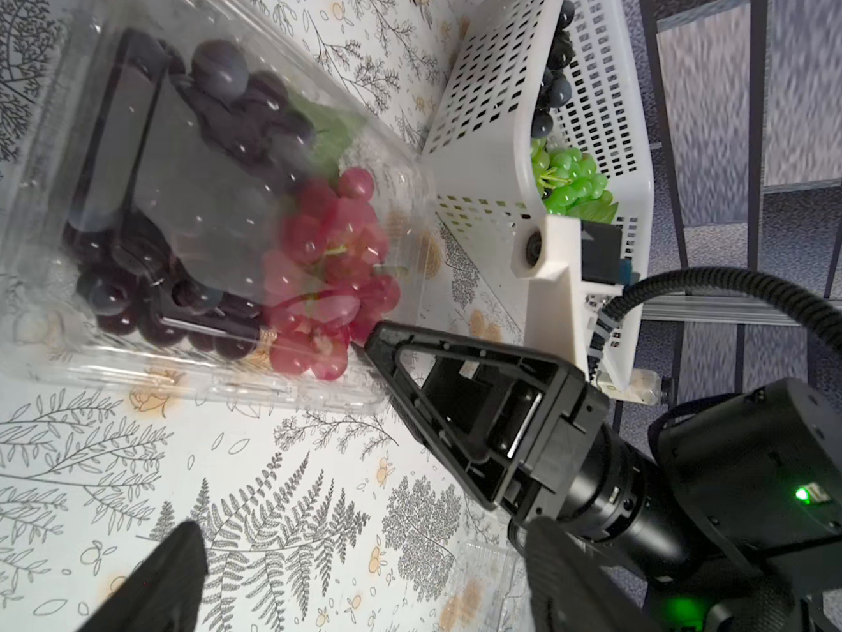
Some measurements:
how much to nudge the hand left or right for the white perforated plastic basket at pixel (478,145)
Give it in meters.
right: 0.075 m
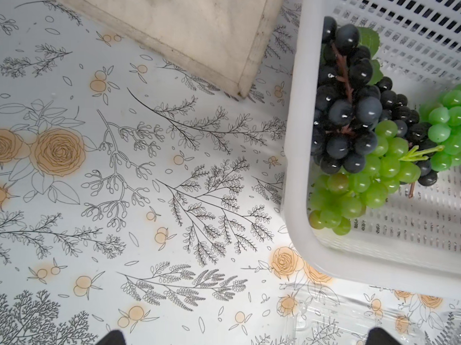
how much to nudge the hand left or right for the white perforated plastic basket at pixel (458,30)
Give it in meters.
right: 0.220 m
